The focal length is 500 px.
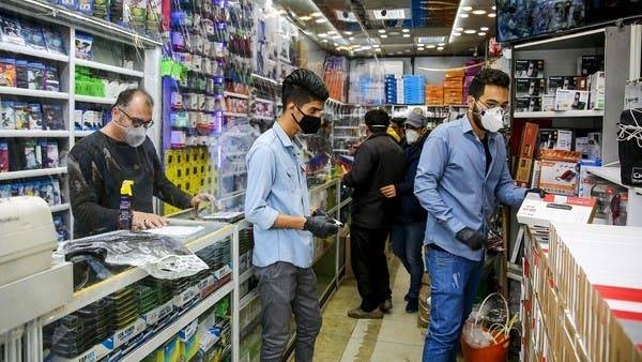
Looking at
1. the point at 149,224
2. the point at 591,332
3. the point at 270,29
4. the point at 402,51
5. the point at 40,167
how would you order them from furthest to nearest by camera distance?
the point at 402,51 > the point at 270,29 > the point at 40,167 > the point at 149,224 > the point at 591,332

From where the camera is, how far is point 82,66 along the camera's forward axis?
3.48 meters

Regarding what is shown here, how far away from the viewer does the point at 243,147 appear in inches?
198

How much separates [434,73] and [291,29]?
17.8 feet

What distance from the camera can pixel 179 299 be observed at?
1852 millimetres

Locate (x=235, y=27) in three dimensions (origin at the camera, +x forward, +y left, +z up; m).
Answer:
(4.97, 0.84, 1.52)

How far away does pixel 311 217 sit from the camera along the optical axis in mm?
2436

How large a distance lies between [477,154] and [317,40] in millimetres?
6249

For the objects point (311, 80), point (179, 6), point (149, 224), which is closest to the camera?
point (149, 224)

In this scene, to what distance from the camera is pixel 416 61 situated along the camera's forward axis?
11102mm

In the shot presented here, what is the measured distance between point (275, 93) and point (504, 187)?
3604mm

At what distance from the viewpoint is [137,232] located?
5.90 ft

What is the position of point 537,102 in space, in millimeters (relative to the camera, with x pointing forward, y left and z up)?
(3408, -1472, 534)

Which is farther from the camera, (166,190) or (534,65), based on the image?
(534,65)

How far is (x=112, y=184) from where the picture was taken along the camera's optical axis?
256 centimetres

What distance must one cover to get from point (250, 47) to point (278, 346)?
3615 mm

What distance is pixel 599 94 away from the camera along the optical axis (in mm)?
2838

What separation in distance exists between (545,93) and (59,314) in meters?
3.13

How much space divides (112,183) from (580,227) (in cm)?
213

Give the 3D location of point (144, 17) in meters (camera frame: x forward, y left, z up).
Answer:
(3.69, 1.29, 1.20)

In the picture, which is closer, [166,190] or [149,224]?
[149,224]

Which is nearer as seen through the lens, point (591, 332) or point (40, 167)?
point (591, 332)

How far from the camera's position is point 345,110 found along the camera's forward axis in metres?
8.98
